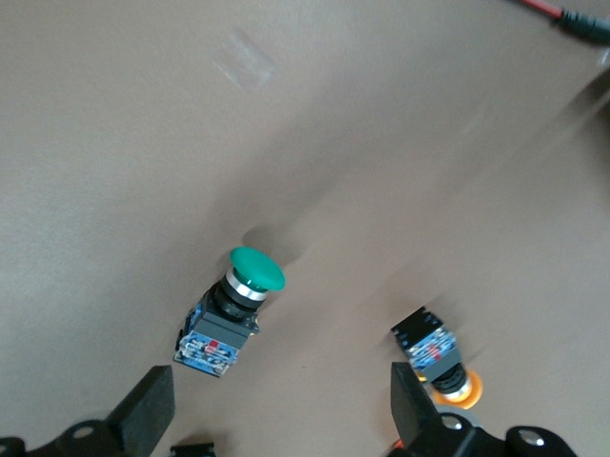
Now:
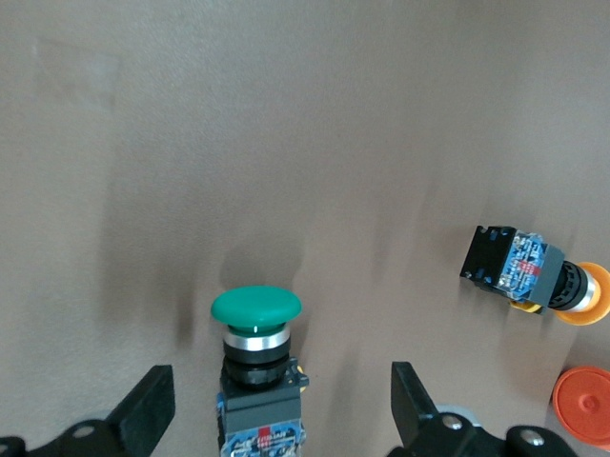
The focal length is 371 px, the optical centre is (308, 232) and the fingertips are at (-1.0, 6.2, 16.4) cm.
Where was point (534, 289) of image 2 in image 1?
[428, 367]
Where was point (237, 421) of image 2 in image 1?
[203, 327]
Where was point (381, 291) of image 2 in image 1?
[336, 306]
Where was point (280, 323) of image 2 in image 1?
[265, 288]
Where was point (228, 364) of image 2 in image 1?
[219, 291]
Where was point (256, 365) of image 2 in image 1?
[235, 302]
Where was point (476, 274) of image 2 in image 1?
[400, 335]
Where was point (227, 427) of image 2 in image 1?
[195, 326]
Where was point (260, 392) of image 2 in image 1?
[227, 320]
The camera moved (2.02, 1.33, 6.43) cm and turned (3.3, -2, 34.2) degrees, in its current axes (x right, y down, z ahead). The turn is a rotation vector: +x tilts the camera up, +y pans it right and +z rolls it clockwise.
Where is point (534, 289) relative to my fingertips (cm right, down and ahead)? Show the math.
In image 1: (428, 367)
Lens distortion: small
Without the rotation = (428, 367) rotated by (-3.3, 2, -34.2) degrees = (507, 294)
Shift in x = 507 - 534 = -27 px
Pixels from centre = 507 - 308 = 199 px
Depth = (focal length × move right - pixels from centre × move ahead) / shift = (371 × 2.02 - 199 × 6.43) / (-27) = (749.42 - 1279.57) / (-27) = -530.15 / (-27) = 19.6 cm
Right of the camera ≈ 12.1 cm
Down from the camera ≈ 3.1 cm
From the fingertips = (right, down, depth) - fingertips = (12.1, 3.1, 19.6) - (-1.0, 6.2, 16.4) = (13.1, -3.1, 3.2) cm
Between the fingers? no
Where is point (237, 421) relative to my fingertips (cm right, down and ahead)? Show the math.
In image 1: (203, 327)
Lens distortion: small
Without the rotation = (203, 327) rotated by (-3.3, 2, -34.2) degrees = (293, 388)
Shift in x = 293 - 237 = 56 px
Pixels from centre = 293 - 308 = -15 px
Depth = (focal length × move right - pixels from centre × move ahead) / shift = (371 × 2.02 - (-15) × 6.43) / 56 = (749.42 - (-96.45)) / 56 = 845.87 / 56 = 15.1 cm
Right of the camera = (x - centre x) × depth / focal length = (237 - 308) × 15.1 / 371 = -2.9 cm
Down from the camera = (y - centre y) × depth / focal length = (421 - 232) × 15.1 / 371 = 7.7 cm
From the fingertips = (right, down, depth) - fingertips = (-2.9, 7.7, 15.1) - (-1.0, 6.2, 16.4) = (-1.9, 1.5, -1.3) cm
Between the fingers? maybe
